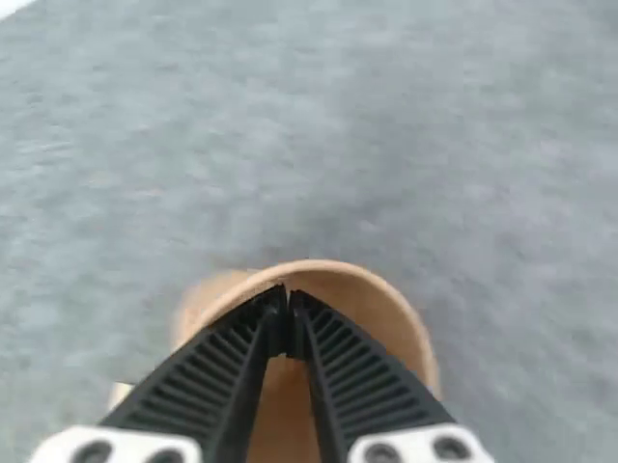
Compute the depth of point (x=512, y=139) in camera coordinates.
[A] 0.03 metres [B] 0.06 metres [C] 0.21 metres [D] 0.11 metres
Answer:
[C] 0.21 metres
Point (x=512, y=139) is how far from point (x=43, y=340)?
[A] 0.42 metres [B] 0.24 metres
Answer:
[B] 0.24 metres
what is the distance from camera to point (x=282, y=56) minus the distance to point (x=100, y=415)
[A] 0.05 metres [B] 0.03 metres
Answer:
[A] 0.05 metres
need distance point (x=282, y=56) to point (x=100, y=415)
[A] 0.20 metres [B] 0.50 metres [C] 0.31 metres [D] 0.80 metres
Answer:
[A] 0.20 metres
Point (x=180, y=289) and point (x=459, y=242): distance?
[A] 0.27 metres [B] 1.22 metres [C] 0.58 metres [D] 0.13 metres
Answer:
[D] 0.13 metres
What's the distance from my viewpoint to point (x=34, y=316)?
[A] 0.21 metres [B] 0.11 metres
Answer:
[A] 0.21 metres
